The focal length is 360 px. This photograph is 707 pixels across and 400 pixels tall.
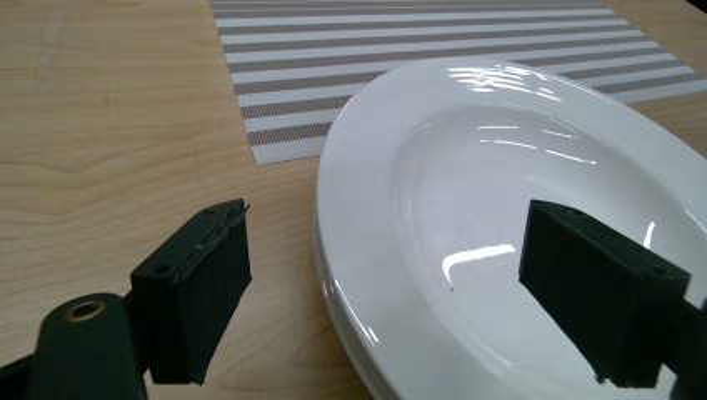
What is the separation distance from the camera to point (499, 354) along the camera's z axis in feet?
0.454

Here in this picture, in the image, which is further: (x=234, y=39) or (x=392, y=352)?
(x=234, y=39)

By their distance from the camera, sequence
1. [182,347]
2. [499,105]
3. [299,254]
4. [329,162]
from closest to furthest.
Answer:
[182,347]
[329,162]
[299,254]
[499,105]

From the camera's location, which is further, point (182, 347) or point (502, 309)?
point (502, 309)

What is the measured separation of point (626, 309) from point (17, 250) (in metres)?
0.210

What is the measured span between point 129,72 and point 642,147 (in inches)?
11.89

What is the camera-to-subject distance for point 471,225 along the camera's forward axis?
172 millimetres

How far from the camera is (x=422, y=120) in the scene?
17.3 cm

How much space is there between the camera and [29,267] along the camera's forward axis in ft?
0.488

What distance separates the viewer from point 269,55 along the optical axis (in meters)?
0.259

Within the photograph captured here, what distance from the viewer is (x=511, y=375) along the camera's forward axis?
0.113m

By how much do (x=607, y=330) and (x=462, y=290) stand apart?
84 millimetres

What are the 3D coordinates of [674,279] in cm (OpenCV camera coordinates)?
(5.5, 1.4, 6.2)

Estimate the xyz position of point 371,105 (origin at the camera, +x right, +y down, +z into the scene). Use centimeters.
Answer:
(0.8, -4.3, 16.4)

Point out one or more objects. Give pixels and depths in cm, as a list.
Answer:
- grey-and-white striped placemat [401,50]: 29.4 cm

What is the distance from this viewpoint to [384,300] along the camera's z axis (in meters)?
0.117

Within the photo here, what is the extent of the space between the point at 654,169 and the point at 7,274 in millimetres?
303

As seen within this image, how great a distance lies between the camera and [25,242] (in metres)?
0.154
